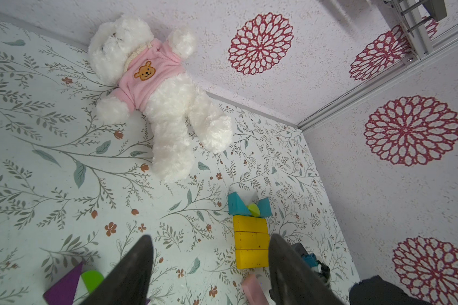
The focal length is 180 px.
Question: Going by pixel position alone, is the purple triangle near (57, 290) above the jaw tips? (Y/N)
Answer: N

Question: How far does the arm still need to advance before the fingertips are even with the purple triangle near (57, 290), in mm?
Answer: about 49 millimeters

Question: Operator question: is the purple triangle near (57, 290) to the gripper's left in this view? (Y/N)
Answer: Y

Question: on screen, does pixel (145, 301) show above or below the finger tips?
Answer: below

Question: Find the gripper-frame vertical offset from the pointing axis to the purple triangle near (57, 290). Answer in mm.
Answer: down by 147 millimeters

